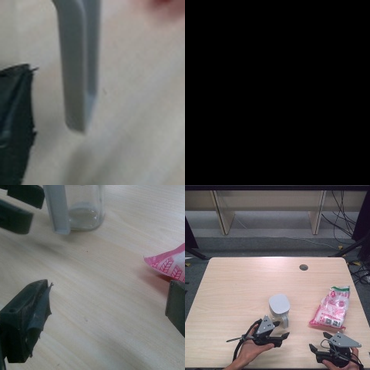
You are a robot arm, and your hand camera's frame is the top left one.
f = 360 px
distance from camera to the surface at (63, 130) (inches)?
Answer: 6.4 in or so.
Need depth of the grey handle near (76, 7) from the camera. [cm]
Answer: The depth is 9.5 cm.
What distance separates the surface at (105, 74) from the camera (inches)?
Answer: The camera is 7.3 in from the surface at (105, 74).
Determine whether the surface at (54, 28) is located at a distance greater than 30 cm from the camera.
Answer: No
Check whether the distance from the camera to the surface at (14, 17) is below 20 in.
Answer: Yes
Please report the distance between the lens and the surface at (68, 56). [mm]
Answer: It's 108 mm away.
